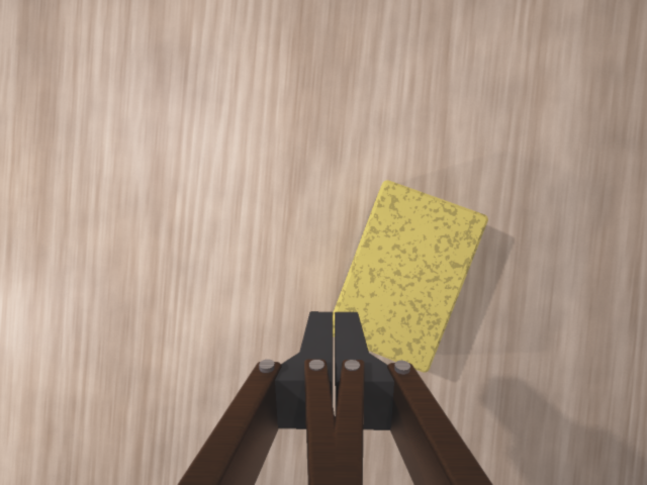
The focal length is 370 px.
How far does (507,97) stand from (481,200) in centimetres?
7.5

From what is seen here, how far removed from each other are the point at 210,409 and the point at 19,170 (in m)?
0.246

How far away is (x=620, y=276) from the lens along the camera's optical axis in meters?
0.259

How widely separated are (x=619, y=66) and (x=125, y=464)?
47.1cm

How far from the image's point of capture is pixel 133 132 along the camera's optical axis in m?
0.290

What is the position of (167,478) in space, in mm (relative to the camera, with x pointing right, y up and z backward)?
(-123, -186, -293)

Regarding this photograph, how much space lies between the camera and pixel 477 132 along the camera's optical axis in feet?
0.873

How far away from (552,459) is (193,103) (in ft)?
1.221

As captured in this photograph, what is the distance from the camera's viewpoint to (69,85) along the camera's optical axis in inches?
11.60

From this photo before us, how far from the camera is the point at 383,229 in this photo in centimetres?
23.9

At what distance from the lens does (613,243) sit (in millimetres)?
259

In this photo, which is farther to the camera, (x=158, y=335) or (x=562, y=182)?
(x=158, y=335)

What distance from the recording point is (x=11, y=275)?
11.91 inches

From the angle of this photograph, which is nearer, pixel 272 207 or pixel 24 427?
pixel 272 207

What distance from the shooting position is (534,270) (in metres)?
0.264

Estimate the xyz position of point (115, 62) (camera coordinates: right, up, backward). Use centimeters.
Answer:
(-16.3, 14.1, -29.1)
